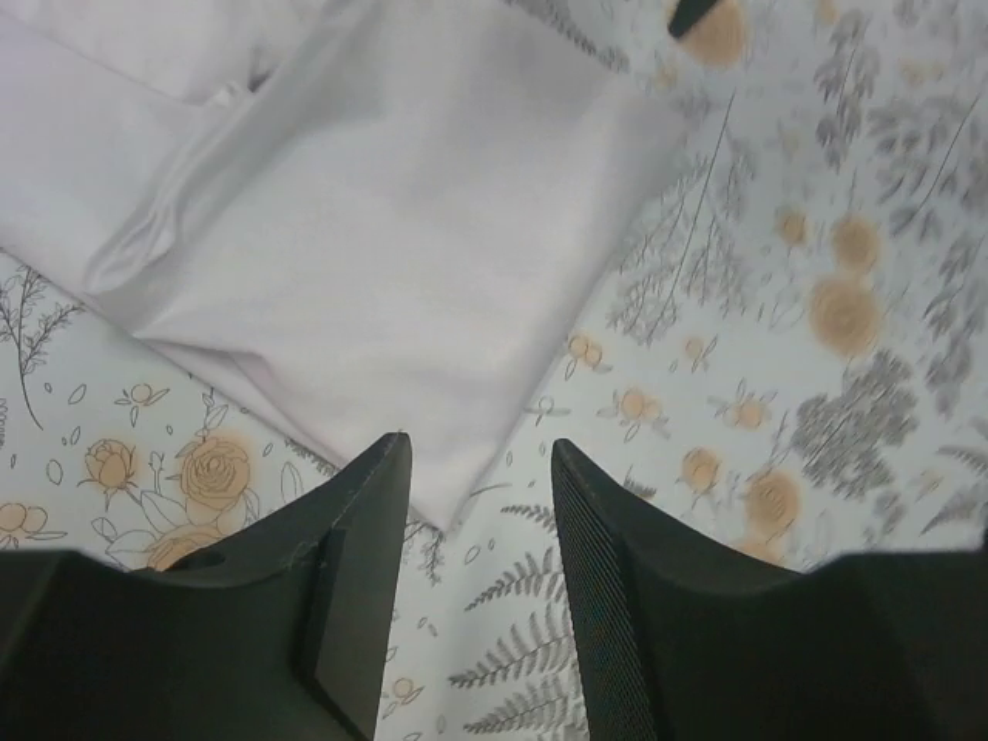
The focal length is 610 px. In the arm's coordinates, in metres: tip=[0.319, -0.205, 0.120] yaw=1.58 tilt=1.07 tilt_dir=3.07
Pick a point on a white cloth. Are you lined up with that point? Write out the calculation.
White cloth: pixel (372, 253)
Going straight down, the gripper lands at: (440, 466)
Offset right in the picture ≈ -0.032 m
Offset up in the picture ≈ 0.092 m
Picture right, in the arm's axes = (cos(yaw), sin(yaw)) = (cos(1.58), sin(1.58)) = (-0.009, 1.000)
Picture up, in the arm's axes = (-sin(yaw), cos(yaw)) = (-1.000, -0.009)
Move = offset right × picture right + offset up × picture up = -0.032 × (-0.009, 1.000) + 0.092 × (-1.000, -0.009) = (-0.092, -0.033) m
Goal = tip + move = (0.319, -0.205) + (-0.092, -0.033) = (0.227, -0.238) m
Distance to move = √((-0.092)² + (-0.033)²) = 0.098 m
Lined up (within 0.02 m)? 0.098 ≥ 0.02, so no
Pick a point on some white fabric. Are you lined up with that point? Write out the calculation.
White fabric: pixel (182, 47)
Going straight down, the gripper lands at: (440, 466)
Offset right in the picture ≈ -0.119 m
Offset up in the picture ≈ 0.183 m
Picture right, in the arm's axes = (cos(yaw), sin(yaw)) = (cos(1.58), sin(1.58)) = (-0.009, 1.000)
Picture up, in the arm's axes = (-sin(yaw), cos(yaw)) = (-1.000, -0.009)
Move = offset right × picture right + offset up × picture up = -0.119 × (-0.009, 1.000) + 0.183 × (-1.000, -0.009) = (-0.182, -0.121) m
Goal = tip + move = (0.319, -0.205) + (-0.182, -0.121) = (0.137, -0.326) m
Distance to move = √((-0.182)² + (-0.121)²) = 0.219 m
Lined up (within 0.02 m)? 0.219 ≥ 0.02, so no
